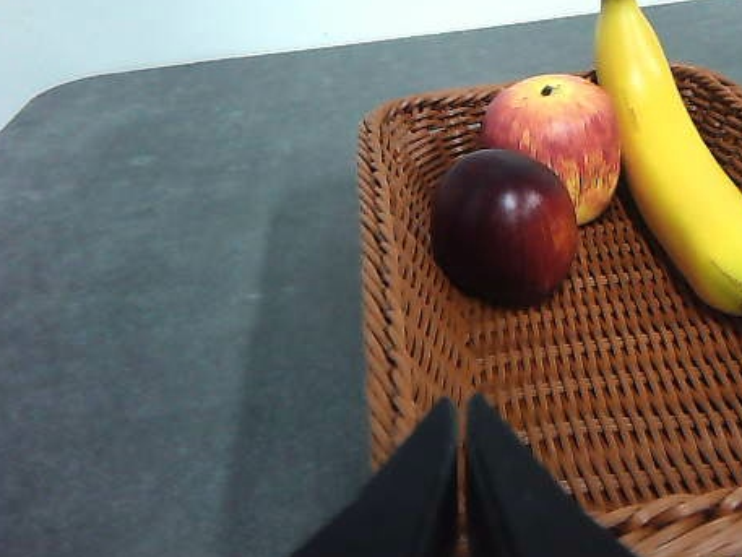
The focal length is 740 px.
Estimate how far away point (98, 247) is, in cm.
41.3
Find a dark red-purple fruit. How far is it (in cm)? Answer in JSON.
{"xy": [505, 223], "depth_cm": 29.6}
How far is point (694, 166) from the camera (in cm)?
33.3
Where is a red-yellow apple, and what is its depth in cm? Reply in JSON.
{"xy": [556, 135], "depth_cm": 33.7}
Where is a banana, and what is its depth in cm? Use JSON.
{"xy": [679, 168], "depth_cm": 33.4}
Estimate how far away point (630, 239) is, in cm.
36.2
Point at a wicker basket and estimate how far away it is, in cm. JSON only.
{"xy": [612, 387], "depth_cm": 28.1}
